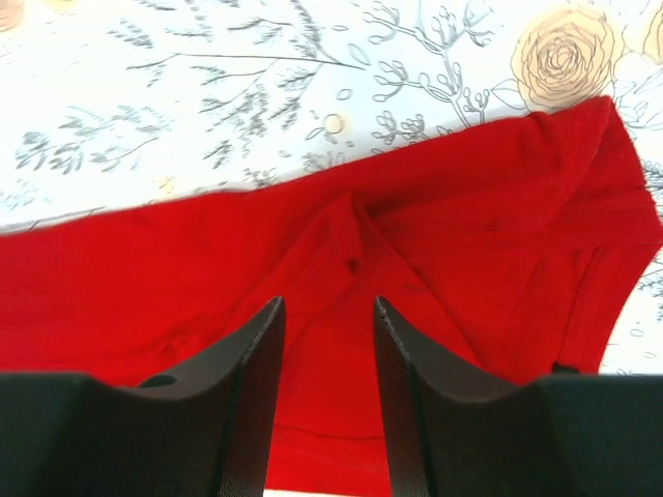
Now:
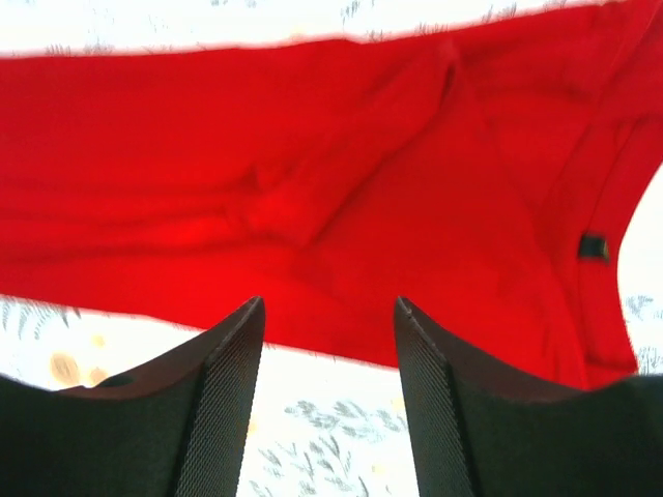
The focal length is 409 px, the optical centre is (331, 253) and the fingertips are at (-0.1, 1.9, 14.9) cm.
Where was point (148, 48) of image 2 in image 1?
[16, 225]
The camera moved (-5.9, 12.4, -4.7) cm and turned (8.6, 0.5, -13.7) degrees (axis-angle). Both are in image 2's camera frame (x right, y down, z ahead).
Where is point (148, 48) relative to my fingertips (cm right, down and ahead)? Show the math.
Match in image 1: (16, 225)
Lens distortion: small
With the camera's turn undone = (16, 225) rotated by (-8.6, -0.5, 13.7) degrees = (23, 212)
Disparity in y = 212 - 48 = 164 px
Pixels from centre = 212 - 253 = -41 px
Depth = (focal length · move down - pixels from centre · move ahead) / disparity = (409 · 12.4 - (-41) · (-4.7)) / 164 = (5071.6 - 192.7) / 164 = 4878.9 / 164 = 29.7 cm
Right of the camera ≈ -13.6 cm
Down from the camera ≈ -15.1 cm
From the fingertips = (right, down, depth) - fingertips = (-13.6, -15.1, 29.7) - (-0.1, 1.9, 14.9) = (-13.5, -17.0, 14.8) cm
Would closing now pinch that exact spot? no
